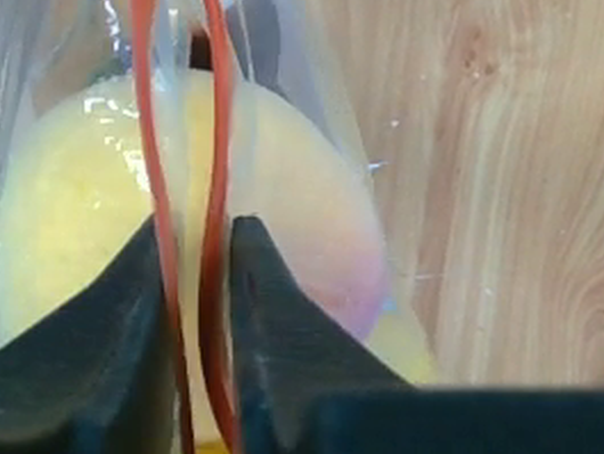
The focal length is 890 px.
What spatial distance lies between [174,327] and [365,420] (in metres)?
0.077

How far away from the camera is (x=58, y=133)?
0.165m

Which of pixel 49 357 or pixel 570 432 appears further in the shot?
pixel 49 357

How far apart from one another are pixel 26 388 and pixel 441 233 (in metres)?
0.358

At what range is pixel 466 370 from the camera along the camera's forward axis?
1.375ft

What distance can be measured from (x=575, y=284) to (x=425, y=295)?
7.7 cm

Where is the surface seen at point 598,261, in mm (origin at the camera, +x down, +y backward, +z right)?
(15, -443, 143)

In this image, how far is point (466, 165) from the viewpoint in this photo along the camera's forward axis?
0.432 m

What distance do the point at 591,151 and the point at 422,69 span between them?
0.095 metres

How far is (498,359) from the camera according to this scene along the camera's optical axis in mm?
423

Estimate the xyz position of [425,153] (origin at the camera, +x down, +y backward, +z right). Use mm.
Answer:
(-35, -428, 58)

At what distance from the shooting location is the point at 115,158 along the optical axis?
0.162m

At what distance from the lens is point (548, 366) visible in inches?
16.90

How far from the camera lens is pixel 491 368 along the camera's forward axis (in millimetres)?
422

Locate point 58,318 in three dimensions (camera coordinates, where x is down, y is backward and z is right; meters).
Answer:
(0.010, -0.097, -0.027)

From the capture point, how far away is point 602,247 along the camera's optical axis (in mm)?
444

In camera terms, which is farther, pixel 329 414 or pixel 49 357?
pixel 49 357

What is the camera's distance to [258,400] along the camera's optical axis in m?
0.076

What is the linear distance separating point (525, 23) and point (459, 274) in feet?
0.440

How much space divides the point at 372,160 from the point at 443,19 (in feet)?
0.274
